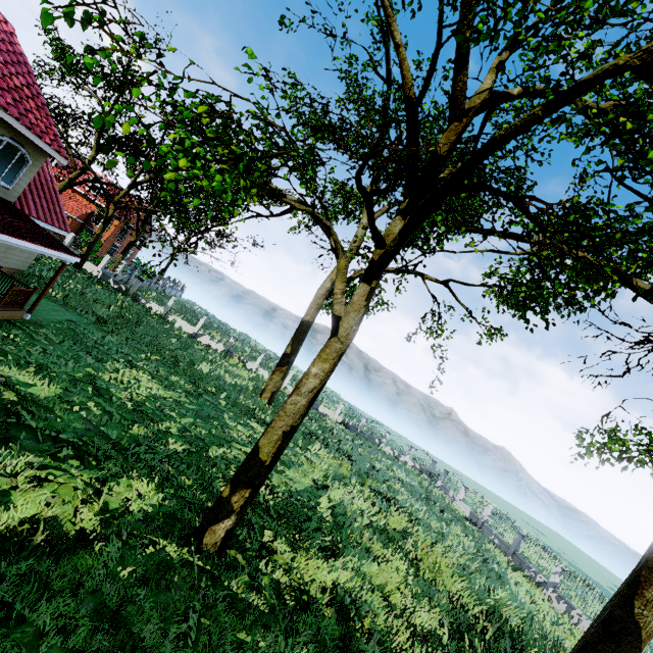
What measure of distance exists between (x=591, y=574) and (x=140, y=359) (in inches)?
2526

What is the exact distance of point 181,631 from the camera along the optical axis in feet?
17.5

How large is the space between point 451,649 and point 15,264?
961 inches

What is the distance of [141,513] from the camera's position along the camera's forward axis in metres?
7.32

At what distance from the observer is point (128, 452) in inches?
356

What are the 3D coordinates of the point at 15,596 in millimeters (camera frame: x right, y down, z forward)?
(-4457, 3871, 4684)

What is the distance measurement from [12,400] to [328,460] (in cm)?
1492

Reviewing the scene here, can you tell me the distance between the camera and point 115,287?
2905 centimetres

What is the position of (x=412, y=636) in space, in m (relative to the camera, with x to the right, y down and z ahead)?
(2.34, 8.40, 8.86)

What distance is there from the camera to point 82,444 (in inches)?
329

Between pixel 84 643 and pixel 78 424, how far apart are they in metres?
5.71

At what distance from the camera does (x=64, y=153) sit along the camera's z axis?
13.5 meters

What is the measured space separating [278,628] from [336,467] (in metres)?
12.2

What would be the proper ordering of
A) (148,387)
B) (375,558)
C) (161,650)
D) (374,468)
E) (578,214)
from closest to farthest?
1. (161,650)
2. (578,214)
3. (375,558)
4. (148,387)
5. (374,468)

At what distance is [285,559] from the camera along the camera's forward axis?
29.5ft

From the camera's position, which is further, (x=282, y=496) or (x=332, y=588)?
(x=282, y=496)

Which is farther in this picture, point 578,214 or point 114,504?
point 578,214

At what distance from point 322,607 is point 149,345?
646 inches

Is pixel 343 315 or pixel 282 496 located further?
pixel 282 496

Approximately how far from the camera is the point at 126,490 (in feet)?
25.7

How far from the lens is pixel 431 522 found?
2038cm

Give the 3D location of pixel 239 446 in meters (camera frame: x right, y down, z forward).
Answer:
(-3.78, 5.19, 14.14)

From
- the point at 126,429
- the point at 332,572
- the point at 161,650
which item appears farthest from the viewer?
the point at 126,429
